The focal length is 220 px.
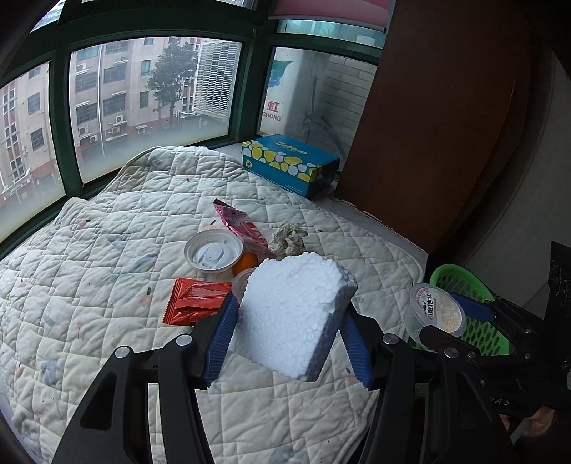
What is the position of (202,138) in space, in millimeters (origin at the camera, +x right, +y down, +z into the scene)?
(-293, -369, 674)

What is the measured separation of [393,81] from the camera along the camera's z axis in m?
0.33

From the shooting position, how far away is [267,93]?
0.87 meters

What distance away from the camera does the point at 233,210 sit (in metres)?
0.39

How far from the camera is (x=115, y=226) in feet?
1.11

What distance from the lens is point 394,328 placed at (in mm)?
299

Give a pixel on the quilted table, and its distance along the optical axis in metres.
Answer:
[107,250], 0.299 metres

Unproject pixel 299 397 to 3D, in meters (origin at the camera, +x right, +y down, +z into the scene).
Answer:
(0.017, 0.182, 0.211)

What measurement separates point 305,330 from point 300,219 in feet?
1.22

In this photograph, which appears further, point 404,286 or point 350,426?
point 404,286

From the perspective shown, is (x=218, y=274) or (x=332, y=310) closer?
(x=332, y=310)

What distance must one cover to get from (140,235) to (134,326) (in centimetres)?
18.2

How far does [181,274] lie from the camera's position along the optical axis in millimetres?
306

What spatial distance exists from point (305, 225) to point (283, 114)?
720 millimetres

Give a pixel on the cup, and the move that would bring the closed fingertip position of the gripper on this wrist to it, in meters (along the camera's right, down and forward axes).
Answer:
(435, 311), offset (0.137, 0.027, 0.028)

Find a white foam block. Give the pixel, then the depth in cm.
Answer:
[296, 314], 9.6 cm

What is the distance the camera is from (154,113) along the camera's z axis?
47.0 centimetres

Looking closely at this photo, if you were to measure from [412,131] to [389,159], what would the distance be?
0.283 feet

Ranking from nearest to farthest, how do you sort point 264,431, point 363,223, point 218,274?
point 264,431 → point 218,274 → point 363,223

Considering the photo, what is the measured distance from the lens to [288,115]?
0.89 metres
